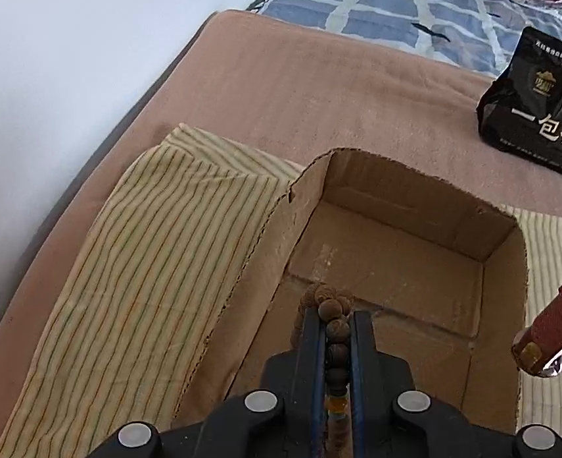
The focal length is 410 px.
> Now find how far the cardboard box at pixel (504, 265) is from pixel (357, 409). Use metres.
About 0.246 meters.
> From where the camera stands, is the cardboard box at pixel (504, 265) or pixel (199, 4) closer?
The cardboard box at pixel (504, 265).
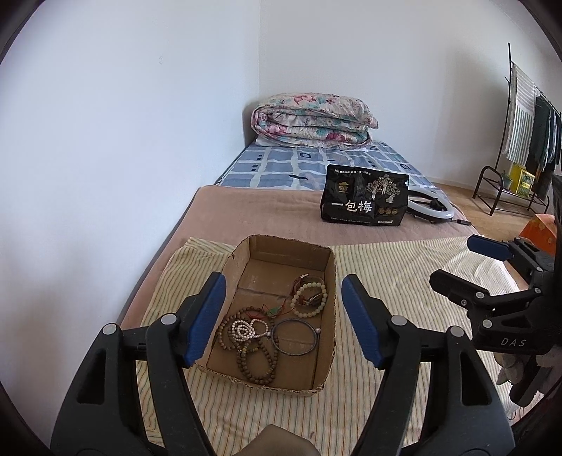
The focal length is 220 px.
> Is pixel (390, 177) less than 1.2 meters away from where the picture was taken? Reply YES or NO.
YES.
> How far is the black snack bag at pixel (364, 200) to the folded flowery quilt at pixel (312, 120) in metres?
About 0.792 meters.
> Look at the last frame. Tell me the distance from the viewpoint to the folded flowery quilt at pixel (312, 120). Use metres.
About 1.130 meters.
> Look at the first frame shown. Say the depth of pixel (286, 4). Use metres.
About 0.644 meters.
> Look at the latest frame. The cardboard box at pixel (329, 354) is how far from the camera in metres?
About 0.232 meters.
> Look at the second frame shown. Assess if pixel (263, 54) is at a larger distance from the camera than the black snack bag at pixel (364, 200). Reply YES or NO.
YES.
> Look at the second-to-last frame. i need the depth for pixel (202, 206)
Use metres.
About 0.333 meters.
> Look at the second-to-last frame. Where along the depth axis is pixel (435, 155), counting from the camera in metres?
About 0.404 meters.
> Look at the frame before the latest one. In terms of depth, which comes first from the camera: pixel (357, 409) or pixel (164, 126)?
Pixel (357, 409).
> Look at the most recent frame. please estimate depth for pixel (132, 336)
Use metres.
About 0.064 meters.
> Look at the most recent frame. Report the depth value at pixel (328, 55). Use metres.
About 1.239 meters.
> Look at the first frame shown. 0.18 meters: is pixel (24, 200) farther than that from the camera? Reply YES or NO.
YES.
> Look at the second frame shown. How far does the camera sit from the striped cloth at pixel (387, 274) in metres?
About 0.409 meters.
